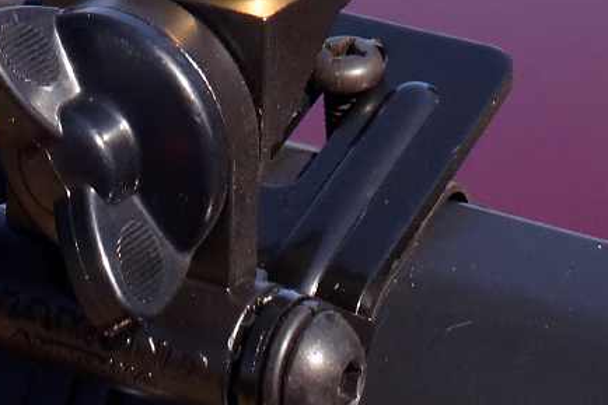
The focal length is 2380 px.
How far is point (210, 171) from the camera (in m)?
0.269
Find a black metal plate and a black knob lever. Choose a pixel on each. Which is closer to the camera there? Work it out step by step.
Black metal plate: at (381, 166), depth ≈ 31.0 cm
Black knob lever: at (108, 138), depth ≈ 26.9 cm
Comparison: 26.9 < 31.0
Closer to the camera: black knob lever
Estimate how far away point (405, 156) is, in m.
0.313
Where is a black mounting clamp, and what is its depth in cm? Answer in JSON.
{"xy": [199, 156], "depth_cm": 26.8}
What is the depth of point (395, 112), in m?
0.319
